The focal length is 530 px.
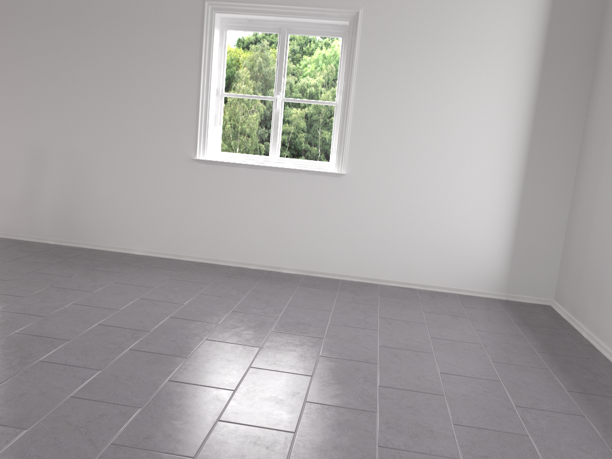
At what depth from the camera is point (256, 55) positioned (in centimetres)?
434

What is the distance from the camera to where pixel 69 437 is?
1.82m

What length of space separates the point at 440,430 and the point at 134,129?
3.39 metres

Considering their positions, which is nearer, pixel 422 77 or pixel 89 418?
pixel 89 418

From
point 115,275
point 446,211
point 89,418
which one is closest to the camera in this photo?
point 89,418

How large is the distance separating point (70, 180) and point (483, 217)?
3412 mm

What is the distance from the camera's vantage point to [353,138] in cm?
413

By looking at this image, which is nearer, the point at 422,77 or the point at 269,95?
the point at 422,77

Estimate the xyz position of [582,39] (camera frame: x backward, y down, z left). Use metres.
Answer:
(-3.80, -1.36, -1.98)

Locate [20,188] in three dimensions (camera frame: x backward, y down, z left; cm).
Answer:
(-458, -35, 247)

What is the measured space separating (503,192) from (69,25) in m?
3.70

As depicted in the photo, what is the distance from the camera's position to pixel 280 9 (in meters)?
4.06

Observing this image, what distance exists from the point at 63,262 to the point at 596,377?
3633 mm

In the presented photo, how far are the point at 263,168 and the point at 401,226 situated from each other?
3.90 feet

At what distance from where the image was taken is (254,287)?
3.86m

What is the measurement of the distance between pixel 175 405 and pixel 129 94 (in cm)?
300

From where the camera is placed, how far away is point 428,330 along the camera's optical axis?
3279 millimetres

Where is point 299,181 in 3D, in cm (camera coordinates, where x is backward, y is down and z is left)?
(-424, -38, 5)

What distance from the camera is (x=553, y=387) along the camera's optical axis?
260cm

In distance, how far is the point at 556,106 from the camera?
12.8 ft

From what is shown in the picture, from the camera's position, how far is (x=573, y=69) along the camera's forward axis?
12.6ft

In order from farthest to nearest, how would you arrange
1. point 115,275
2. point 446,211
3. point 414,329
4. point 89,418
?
point 446,211
point 115,275
point 414,329
point 89,418

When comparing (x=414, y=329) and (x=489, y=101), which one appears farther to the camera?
(x=489, y=101)
